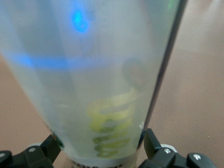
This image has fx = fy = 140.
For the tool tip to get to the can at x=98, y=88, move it 1.0 cm left, 5.6 cm up and 3.0 cm forward.
